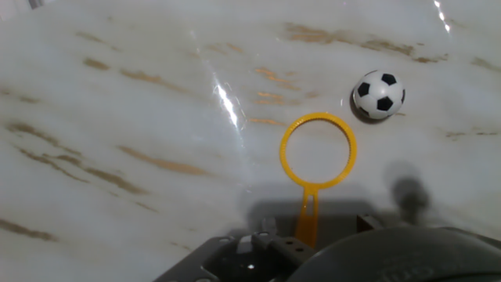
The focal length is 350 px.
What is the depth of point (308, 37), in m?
0.280
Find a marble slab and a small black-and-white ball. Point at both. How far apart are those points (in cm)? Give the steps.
Marble slab: at (157, 89), depth ~ 27.5 cm
Small black-and-white ball: at (378, 91), depth ~ 24.7 cm
Difference across the image ~ 16.1 cm
Depth difference = 27.5 - 24.7 = 2.8 cm
Distance = sqrt(difference across the image**2 + depth difference**2) = sqrt(16.1**2 + 2.8**2) = 16.3 cm
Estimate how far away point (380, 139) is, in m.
0.279
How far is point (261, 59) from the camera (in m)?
0.278
